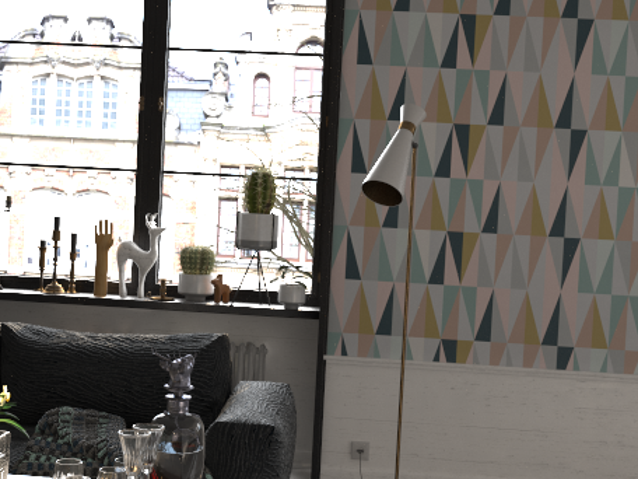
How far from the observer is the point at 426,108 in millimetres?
5612

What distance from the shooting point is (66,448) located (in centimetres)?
423

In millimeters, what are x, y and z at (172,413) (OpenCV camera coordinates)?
(-392, 467, 3318)

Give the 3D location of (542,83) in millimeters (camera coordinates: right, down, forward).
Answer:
(1004, -701, 5566)

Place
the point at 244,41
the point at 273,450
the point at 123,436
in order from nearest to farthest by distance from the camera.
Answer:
the point at 123,436, the point at 273,450, the point at 244,41

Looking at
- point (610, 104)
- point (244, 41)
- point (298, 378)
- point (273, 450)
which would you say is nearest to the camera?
point (273, 450)

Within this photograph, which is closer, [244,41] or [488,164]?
[488,164]

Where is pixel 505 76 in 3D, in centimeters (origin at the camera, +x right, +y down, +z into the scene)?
(84, -73, 558)

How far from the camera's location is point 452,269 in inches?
222

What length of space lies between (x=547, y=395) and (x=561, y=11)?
1.73m

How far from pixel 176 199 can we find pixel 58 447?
3305cm

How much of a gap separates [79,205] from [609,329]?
3287cm

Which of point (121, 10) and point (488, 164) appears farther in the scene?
point (121, 10)

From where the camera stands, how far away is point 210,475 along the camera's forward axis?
13.4 ft

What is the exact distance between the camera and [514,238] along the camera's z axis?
5603 mm

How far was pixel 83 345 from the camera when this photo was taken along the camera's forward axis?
15.4 feet

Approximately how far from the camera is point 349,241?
5666 millimetres

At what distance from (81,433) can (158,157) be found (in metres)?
1.96

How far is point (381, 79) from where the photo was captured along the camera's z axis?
5626 millimetres

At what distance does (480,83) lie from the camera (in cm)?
559

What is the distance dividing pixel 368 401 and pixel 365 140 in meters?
1.19

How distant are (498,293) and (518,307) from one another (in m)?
0.11

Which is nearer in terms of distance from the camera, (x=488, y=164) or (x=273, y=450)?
(x=273, y=450)
